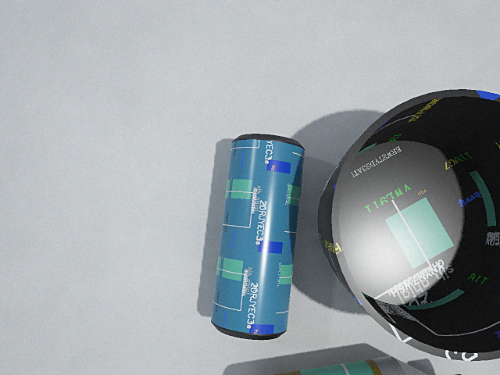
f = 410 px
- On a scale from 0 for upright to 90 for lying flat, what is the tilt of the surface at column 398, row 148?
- 90°
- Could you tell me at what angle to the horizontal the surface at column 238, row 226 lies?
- 33°
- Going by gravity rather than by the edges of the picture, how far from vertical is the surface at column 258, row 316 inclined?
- 80°
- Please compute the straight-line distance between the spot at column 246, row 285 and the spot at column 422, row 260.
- 0.142 m
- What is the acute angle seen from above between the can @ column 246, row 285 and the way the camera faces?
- 5°
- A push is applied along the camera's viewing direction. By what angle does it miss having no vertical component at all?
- 85°
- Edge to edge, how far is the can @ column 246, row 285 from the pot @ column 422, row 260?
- 0.015 m
